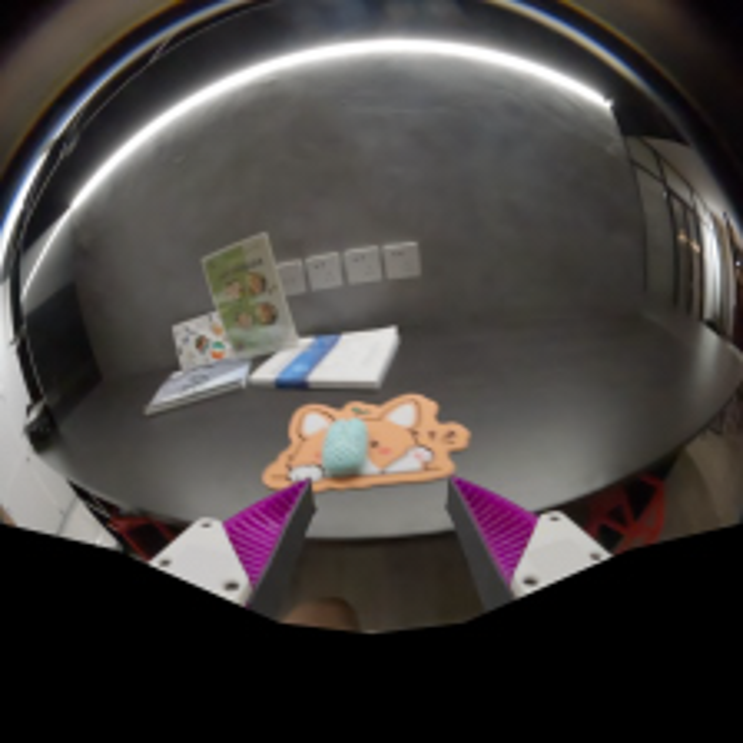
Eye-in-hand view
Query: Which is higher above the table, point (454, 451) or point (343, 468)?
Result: point (343, 468)
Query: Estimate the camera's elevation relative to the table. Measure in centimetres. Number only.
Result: 27.7
